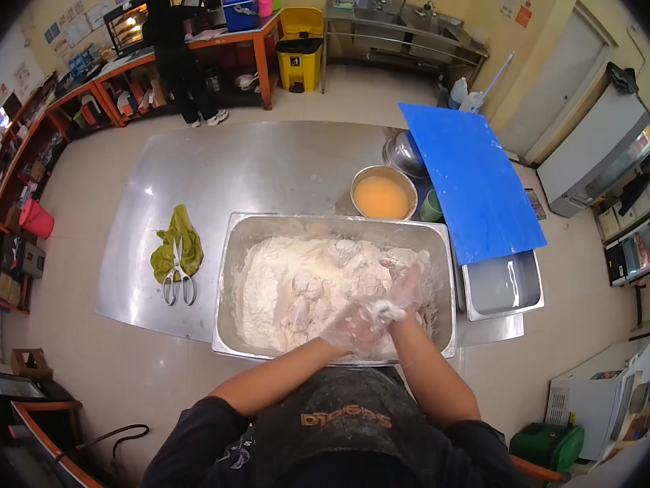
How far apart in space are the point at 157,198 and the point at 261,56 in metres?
1.594

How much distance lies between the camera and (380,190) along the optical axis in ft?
2.174

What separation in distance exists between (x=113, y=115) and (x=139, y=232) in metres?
2.896

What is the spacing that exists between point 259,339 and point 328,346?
0.797 feet

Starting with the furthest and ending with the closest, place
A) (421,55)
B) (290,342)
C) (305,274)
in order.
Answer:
(421,55) > (305,274) > (290,342)

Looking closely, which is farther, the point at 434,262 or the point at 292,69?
the point at 292,69

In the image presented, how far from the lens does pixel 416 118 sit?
72.2 centimetres

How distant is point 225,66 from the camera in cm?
186.3

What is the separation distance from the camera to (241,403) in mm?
295

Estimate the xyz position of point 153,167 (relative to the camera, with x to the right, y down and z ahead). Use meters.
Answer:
(-0.683, -0.305, 0.793)

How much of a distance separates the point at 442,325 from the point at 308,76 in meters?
2.414

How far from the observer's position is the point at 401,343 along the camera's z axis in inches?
15.66

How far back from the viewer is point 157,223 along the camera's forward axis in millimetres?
692

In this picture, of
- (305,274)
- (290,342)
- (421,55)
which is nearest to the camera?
(290,342)

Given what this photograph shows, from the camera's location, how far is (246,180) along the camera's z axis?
2.528 ft

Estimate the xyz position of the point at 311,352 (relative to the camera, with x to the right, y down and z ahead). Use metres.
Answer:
(-0.021, 0.170, 0.367)

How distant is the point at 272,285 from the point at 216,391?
281 millimetres

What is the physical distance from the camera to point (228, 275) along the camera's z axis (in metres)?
0.538

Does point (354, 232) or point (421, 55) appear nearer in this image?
point (354, 232)

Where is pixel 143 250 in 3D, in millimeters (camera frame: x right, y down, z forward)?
(-592, 20, 659)

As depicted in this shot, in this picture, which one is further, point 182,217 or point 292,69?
point 292,69

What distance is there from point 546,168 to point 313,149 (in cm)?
296.3

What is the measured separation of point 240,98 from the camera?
195.4 cm
